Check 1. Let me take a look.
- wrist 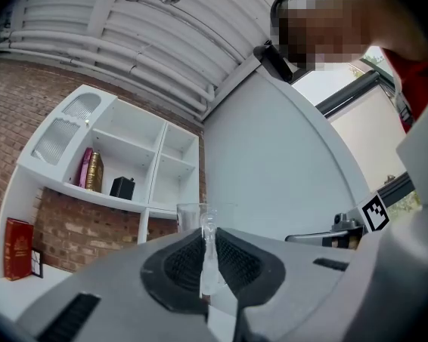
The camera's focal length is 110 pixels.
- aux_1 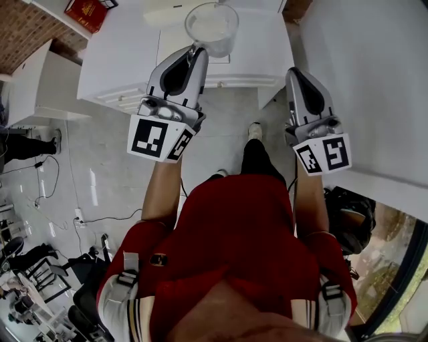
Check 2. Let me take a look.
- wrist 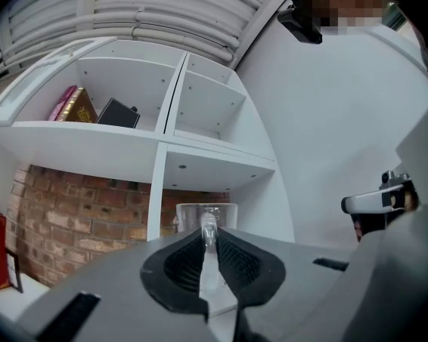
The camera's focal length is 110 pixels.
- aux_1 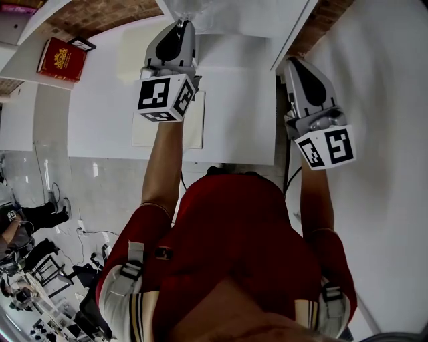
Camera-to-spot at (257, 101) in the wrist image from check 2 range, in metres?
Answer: 0.859 metres
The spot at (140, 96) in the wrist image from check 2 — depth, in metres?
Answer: 0.357 metres
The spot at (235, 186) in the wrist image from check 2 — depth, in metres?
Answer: 0.376 metres
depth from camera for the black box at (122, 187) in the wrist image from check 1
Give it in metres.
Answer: 0.455 metres
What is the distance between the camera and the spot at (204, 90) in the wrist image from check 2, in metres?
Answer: 0.385 metres
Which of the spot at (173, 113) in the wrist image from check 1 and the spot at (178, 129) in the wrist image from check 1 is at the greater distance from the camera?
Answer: the spot at (173, 113) in the wrist image from check 1
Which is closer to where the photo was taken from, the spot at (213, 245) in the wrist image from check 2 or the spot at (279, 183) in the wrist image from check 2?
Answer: the spot at (213, 245) in the wrist image from check 2
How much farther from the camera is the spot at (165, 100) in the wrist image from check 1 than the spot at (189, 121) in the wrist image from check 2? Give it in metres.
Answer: 0.714 metres
